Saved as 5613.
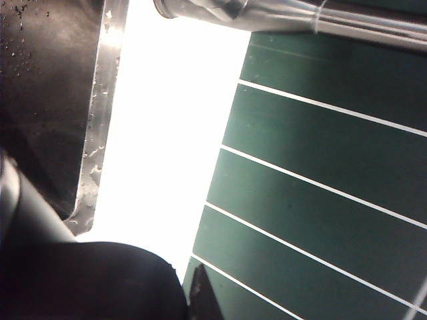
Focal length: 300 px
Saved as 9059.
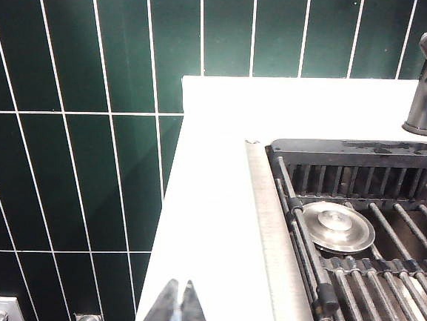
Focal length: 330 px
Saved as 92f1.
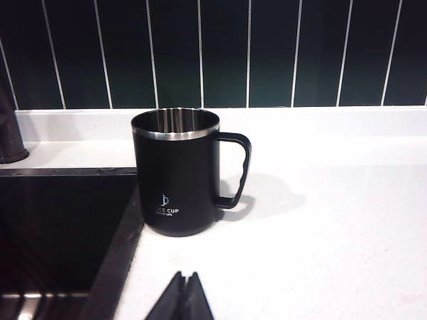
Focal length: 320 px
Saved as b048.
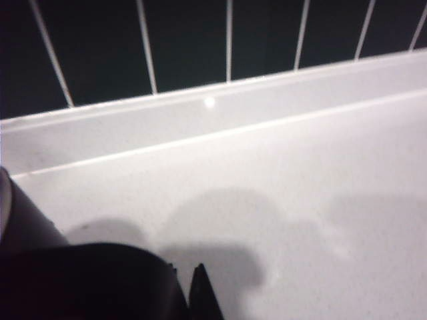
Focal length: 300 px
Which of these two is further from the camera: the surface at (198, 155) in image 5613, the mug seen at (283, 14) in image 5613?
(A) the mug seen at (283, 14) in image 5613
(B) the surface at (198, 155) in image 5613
B
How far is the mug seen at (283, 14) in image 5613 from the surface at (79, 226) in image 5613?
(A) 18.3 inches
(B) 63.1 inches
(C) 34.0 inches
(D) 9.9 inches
D
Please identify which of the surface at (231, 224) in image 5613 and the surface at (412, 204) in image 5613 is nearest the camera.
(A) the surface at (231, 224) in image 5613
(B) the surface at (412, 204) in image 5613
B
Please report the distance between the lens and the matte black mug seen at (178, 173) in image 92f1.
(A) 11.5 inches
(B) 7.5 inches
A
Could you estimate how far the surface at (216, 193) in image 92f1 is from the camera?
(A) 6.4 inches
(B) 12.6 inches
B
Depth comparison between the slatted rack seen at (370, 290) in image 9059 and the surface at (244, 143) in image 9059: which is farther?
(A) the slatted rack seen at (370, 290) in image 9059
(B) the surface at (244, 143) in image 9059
B
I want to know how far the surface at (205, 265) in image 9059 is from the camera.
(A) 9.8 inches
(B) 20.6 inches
A
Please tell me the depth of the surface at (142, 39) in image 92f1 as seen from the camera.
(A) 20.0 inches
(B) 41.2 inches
A
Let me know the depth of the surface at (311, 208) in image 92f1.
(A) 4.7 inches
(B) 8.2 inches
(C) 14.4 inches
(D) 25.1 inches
C
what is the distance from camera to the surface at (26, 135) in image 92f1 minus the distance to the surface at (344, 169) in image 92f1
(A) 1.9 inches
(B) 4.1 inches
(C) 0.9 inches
B
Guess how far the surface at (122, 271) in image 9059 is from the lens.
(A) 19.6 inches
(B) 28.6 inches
B
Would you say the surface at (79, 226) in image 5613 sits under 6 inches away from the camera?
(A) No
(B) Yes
A
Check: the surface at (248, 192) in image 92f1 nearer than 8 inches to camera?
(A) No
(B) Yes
A
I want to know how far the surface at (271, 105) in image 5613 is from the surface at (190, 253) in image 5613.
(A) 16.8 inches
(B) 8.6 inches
B
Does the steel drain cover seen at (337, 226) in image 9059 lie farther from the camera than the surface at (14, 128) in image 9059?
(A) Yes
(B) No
B
